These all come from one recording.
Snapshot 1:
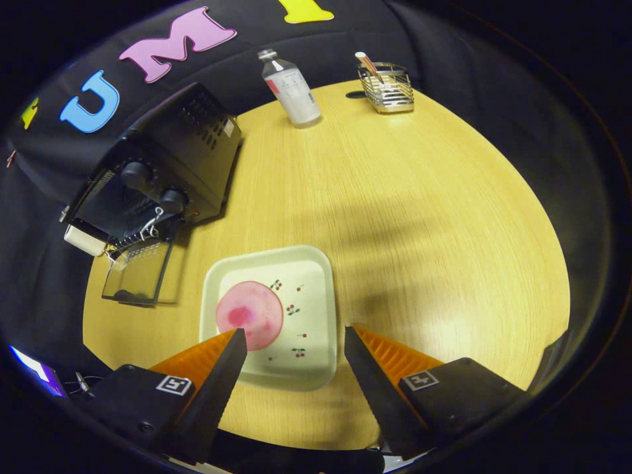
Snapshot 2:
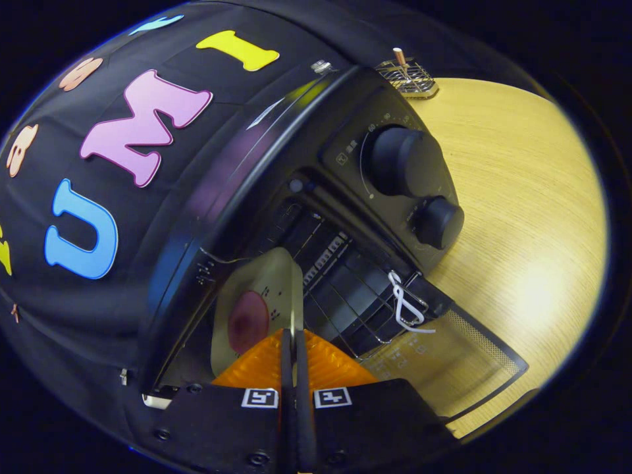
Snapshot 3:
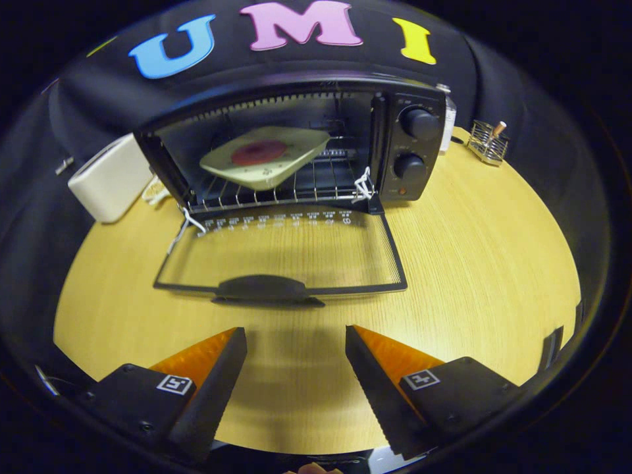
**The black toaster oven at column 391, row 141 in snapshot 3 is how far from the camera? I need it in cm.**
18.8 centimeters

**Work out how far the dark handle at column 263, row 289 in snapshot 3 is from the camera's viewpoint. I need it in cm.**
17.1 centimeters

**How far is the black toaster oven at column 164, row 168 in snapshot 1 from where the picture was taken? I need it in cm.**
18.6 centimeters

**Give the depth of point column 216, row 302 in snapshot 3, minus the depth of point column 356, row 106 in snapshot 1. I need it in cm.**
-13.9 centimeters

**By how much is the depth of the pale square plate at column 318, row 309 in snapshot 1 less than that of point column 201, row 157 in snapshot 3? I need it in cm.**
8.2 centimeters

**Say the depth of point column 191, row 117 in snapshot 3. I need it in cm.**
15.2 centimeters

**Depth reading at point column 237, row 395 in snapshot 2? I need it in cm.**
5.5 centimeters

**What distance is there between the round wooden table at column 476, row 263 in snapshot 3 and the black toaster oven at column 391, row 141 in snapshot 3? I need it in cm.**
19.9 centimeters

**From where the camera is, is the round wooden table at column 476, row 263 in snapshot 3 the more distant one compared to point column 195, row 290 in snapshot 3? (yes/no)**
yes

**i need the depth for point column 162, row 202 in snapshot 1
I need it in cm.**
21.6 centimeters

